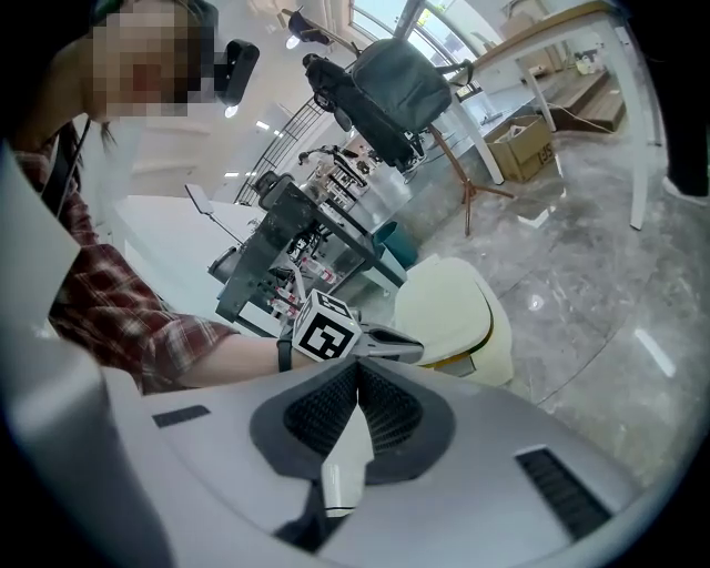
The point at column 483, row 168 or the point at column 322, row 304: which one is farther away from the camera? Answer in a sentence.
The point at column 483, row 168 is the more distant one.
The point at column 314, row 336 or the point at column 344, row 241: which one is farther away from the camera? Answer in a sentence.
The point at column 344, row 241 is the more distant one.
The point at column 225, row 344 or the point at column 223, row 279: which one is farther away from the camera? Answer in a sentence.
The point at column 223, row 279 is the more distant one.
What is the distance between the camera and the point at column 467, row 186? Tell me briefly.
Roughly 831 mm from the viewpoint.
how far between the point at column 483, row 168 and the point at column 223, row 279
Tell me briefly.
Around 2765 mm.
